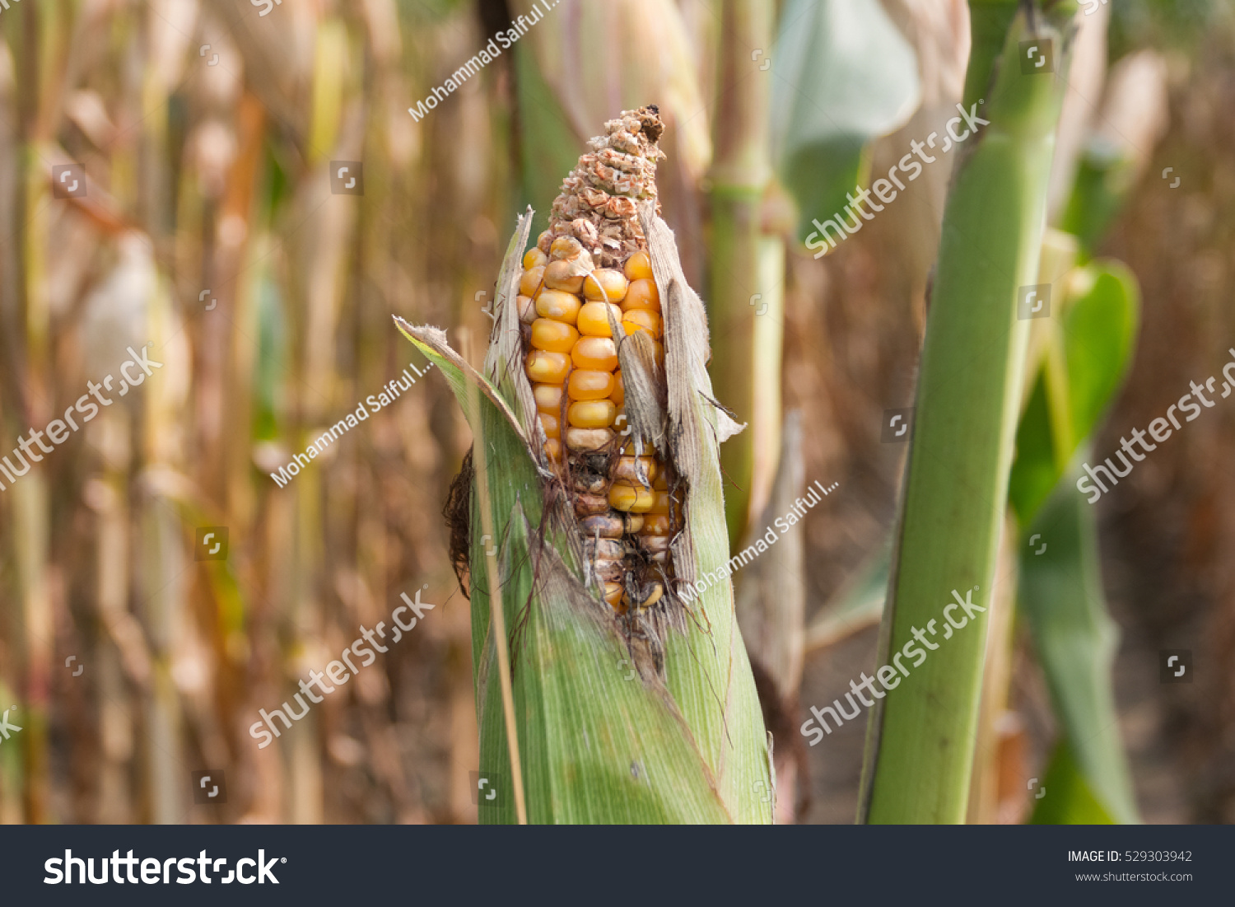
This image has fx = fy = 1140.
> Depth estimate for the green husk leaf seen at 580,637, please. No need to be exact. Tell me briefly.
22 centimeters, roughly.
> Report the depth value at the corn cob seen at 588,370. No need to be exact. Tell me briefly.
It's about 22 centimeters away.
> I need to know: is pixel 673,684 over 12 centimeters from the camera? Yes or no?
Yes
